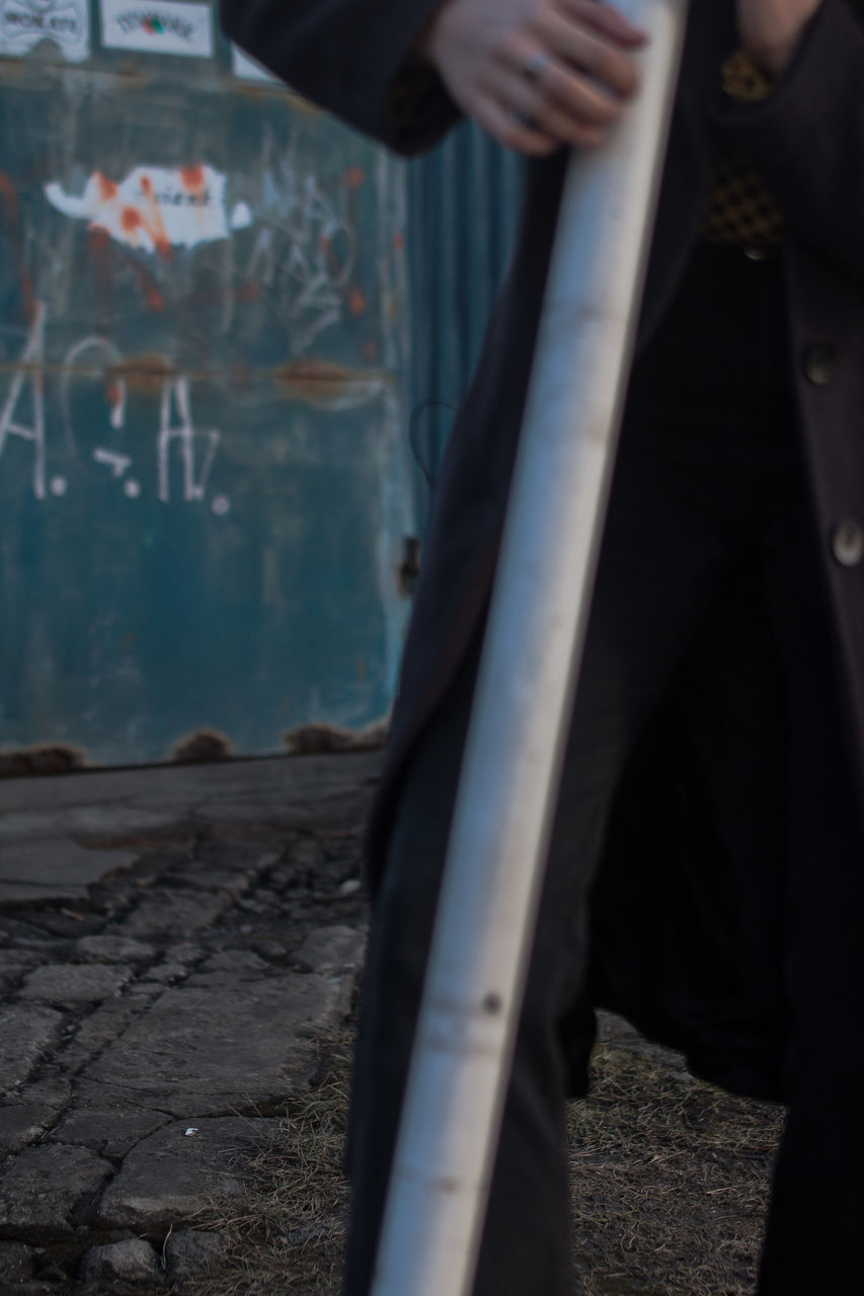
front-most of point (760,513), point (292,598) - point (760,513)
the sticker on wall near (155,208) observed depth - 3.41 m
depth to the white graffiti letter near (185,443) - 3.46 m
